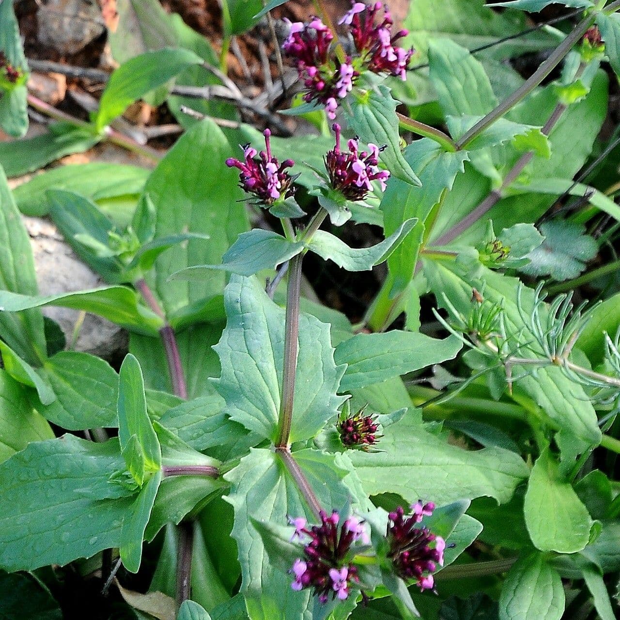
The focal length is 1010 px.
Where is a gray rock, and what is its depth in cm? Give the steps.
Position in the image: (67, 280)
Endpoints: (26, 217), (109, 360)
Apparent size = √((109 - 26)² + (360 - 217)²) = 165 px
Actual size ≈ 8.0 cm
Depth = focal length × actual size / apparent size = 1010 × 8.0 / 165 = 49.0 cm
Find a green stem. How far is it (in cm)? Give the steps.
Position in the image: (290, 350)
Endpoints: (283, 447), (296, 255)
Apparent size = √((296 - 283)² + (447 - 255)²) = 192 px
Actual size ≈ 6.5 cm
Depth = focal length × actual size / apparent size = 1010 × 6.5 / 192 = 34.2 cm
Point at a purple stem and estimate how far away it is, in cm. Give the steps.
Position in the image: (166, 341)
Endpoints: (142, 278), (186, 398)
Apparent size = √((186 - 142)² + (398 - 278)²) = 128 px
Actual size ≈ 5.8 cm
Depth = focal length × actual size / apparent size = 1010 × 5.8 / 128 = 45.8 cm
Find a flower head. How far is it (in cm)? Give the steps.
Position in the image: (319, 64)
Endpoints: (298, 22), (335, 116)
Apparent size = √((335 - 298)² + (116 - 22)²) = 101 px
Actual size ≈ 3.3 cm
Depth = focal length × actual size / apparent size = 1010 × 3.3 / 101 = 33.0 cm
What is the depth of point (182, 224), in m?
0.476
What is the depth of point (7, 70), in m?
0.492
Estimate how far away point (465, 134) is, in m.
0.395
